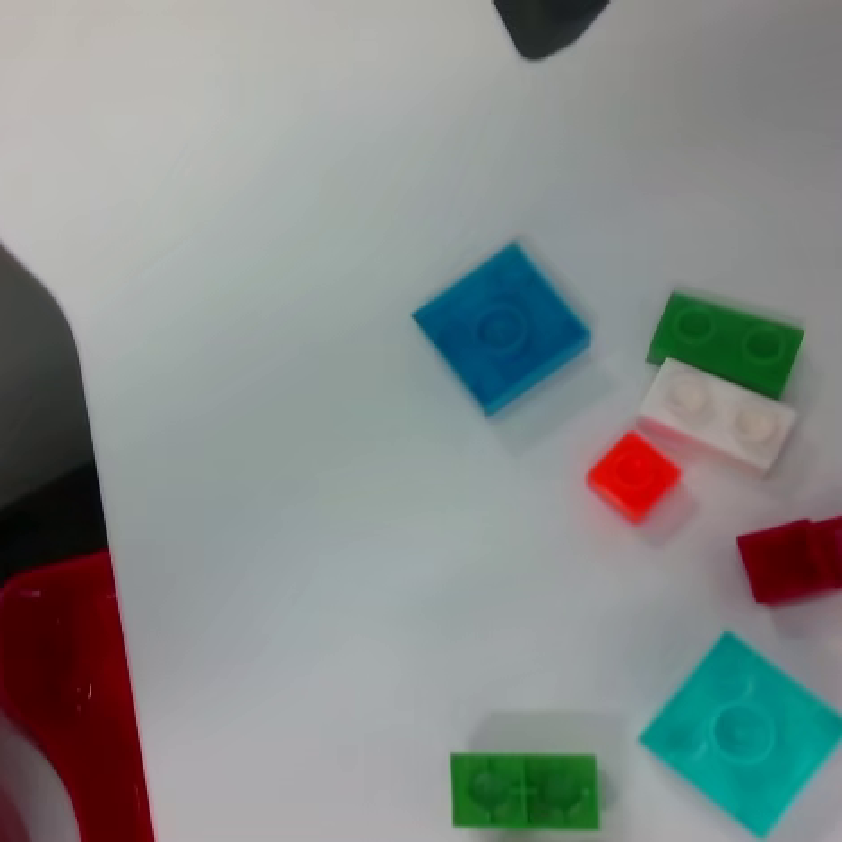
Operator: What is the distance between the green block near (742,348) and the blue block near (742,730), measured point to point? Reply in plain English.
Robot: The distance of the green block near (742,348) from the blue block near (742,730) is about 8.7 centimetres.
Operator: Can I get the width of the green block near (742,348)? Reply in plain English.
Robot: In reality, the green block near (742,348) is 1.6 centimetres wide.
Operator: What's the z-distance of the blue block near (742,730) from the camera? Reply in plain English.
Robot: The blue block near (742,730) sits 23.1 centimetres from the camera.
